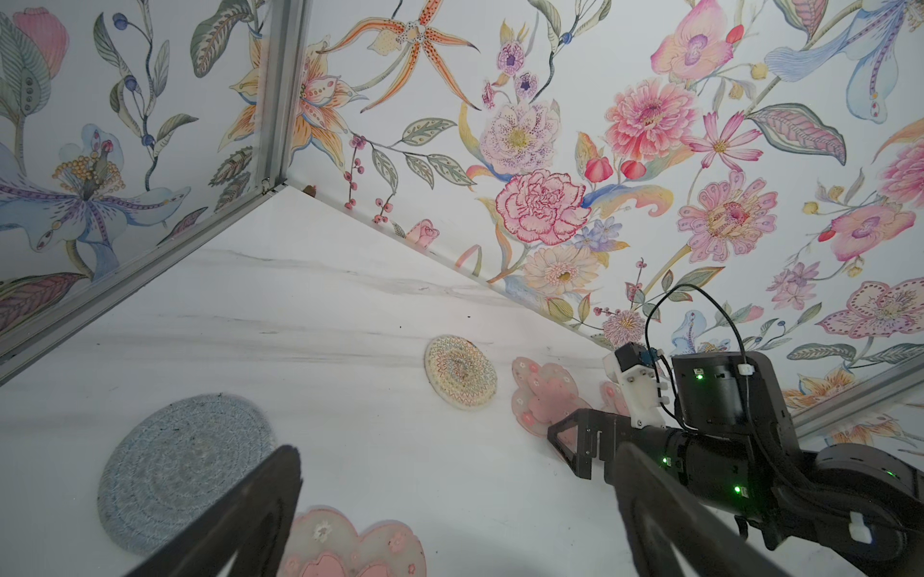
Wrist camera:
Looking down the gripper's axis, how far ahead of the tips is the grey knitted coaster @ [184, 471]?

Ignoring sideways offset, the grey knitted coaster @ [184, 471] is ahead of the fingertips along the tool axis by 3.9 in.

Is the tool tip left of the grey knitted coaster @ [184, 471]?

No

